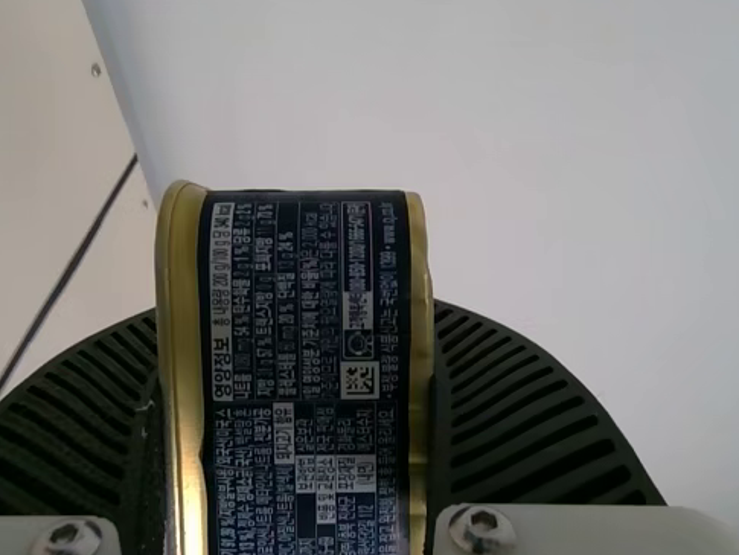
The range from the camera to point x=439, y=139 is 0.689 m.
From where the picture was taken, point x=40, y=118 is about 0.577 m away.
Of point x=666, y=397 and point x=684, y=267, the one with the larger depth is point x=666, y=397.
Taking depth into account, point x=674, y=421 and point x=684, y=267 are 0.409 m apart.
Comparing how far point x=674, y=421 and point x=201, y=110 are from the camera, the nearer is point x=201, y=110.
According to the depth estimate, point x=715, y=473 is 1.153 m from the camera.
